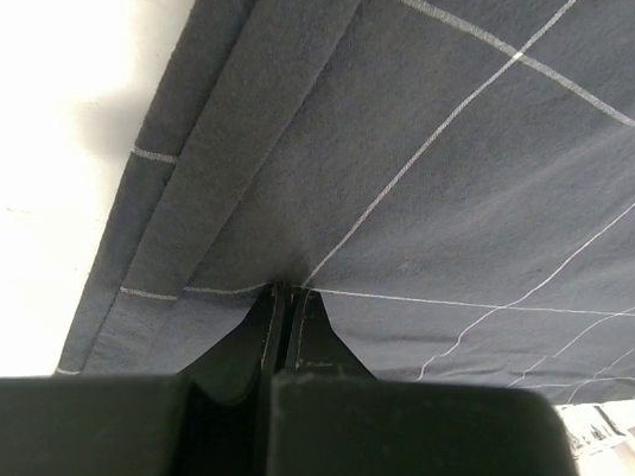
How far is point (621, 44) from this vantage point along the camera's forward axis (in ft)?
0.346

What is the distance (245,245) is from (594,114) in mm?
97

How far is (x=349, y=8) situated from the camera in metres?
0.079

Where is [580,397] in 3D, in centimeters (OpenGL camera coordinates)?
(21.3, -12.9, -37.5)

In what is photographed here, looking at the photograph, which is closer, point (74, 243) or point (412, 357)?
point (74, 243)

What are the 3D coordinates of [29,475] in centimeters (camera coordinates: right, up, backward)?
(-1.9, -1.5, -2.9)

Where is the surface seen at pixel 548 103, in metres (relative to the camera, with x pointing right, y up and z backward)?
(0.056, 0.033, -0.115)

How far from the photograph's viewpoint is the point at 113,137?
90 millimetres

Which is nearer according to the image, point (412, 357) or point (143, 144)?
point (143, 144)

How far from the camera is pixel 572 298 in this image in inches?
8.63

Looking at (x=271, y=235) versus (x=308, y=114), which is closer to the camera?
(x=308, y=114)

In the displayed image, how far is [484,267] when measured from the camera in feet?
0.562

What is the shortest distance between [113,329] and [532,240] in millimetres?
141

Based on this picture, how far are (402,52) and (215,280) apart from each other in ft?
0.249

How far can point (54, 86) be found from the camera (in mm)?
79

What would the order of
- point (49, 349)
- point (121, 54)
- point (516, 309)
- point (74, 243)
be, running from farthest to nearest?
point (516, 309) → point (49, 349) → point (74, 243) → point (121, 54)

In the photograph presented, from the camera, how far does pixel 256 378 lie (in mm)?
79

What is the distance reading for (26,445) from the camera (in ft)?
0.099

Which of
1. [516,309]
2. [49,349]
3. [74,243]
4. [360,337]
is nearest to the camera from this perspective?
[74,243]

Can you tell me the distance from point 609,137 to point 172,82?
11.9cm

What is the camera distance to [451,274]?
0.168 metres

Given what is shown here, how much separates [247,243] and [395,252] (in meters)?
0.049

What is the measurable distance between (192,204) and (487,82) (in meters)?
0.070
